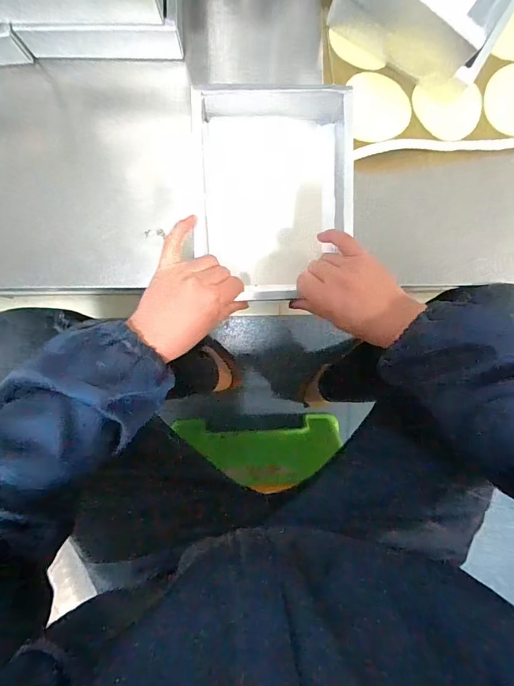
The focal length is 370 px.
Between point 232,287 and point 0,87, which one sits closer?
point 232,287

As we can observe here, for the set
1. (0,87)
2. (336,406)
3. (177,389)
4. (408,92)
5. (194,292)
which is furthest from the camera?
(336,406)

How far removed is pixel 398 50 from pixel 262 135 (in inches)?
6.46

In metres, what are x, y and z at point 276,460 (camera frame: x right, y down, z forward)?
(0.041, 0.250, 0.779)

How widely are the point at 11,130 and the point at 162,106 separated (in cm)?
20.5

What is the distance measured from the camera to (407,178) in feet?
1.411

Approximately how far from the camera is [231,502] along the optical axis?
17.08 inches

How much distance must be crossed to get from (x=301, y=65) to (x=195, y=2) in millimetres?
142

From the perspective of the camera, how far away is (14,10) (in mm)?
344

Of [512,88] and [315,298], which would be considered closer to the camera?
[315,298]

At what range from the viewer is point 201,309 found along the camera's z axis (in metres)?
0.334

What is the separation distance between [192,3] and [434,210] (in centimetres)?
38.0

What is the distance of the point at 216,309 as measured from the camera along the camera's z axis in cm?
33.9

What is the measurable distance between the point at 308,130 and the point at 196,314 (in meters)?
0.255

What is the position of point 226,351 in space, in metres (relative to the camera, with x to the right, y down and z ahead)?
(-0.067, 0.018, 0.797)

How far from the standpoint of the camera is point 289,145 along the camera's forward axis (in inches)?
16.58

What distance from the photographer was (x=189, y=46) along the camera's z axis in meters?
0.451

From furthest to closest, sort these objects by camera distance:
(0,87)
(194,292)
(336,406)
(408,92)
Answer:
(336,406) > (0,87) > (408,92) > (194,292)

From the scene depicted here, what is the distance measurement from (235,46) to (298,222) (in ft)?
0.798

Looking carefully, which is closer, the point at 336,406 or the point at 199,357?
the point at 199,357

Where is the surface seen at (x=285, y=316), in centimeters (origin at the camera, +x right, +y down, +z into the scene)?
(6.2, -5.8, 80.6)

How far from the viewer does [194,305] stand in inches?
13.09

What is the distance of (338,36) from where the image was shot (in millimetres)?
398
